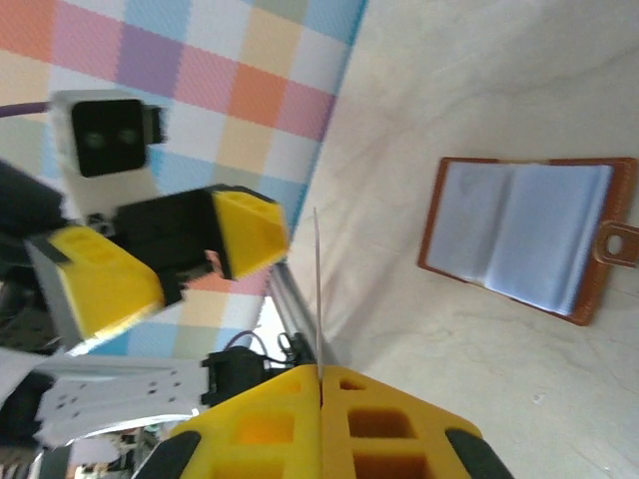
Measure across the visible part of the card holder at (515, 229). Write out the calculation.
Actual span ~ 10.4 cm
Edges: (528, 162), (528, 304)
Span in pixels = 304 - 162 = 142 px
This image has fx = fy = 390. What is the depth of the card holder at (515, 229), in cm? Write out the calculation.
Distance = focal length * actual span / span in pixels = 390 * 10.4 / 142 = 28.6 cm
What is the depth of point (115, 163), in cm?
22.2
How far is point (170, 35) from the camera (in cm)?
60.5
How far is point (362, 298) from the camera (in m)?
0.483
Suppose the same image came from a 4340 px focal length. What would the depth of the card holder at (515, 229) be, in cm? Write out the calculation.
Distance = focal length * actual span / span in pixels = 4340 * 10.4 / 142 = 317.9 cm
